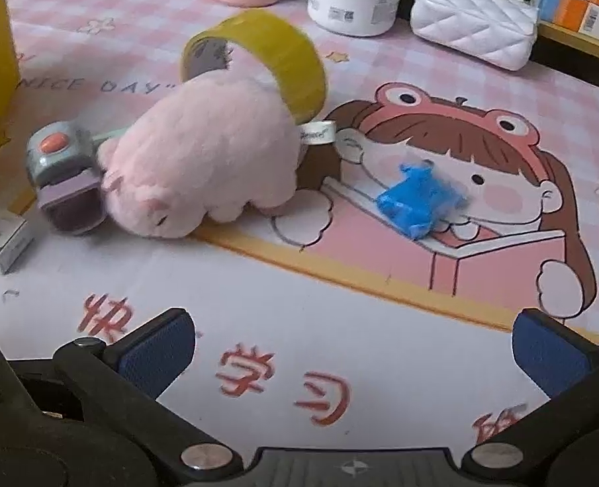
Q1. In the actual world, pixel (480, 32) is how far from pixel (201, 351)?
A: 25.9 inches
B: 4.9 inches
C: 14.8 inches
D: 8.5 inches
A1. C

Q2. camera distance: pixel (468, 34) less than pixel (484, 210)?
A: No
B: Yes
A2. A

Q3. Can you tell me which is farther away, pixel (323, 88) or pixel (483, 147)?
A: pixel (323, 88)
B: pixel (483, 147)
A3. B

